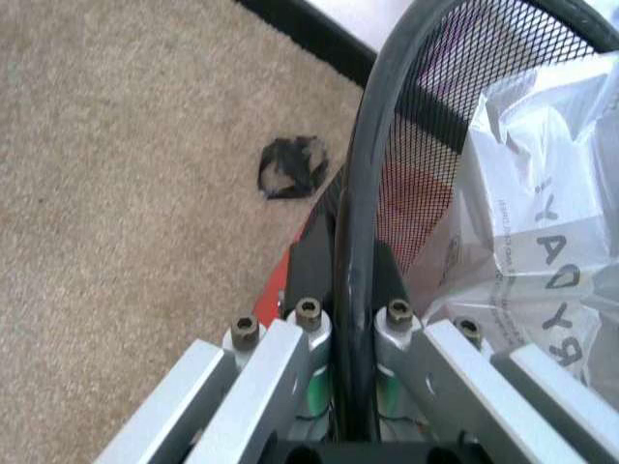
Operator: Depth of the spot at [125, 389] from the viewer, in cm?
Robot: 28.1 centimetres.
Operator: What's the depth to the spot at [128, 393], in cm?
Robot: 28.2 centimetres.
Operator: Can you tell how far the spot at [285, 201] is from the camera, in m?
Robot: 0.386 metres.
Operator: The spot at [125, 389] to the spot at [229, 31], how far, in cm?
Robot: 31.2 centimetres.
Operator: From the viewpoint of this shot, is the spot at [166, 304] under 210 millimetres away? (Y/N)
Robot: N.
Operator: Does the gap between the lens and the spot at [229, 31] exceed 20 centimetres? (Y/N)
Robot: Y.
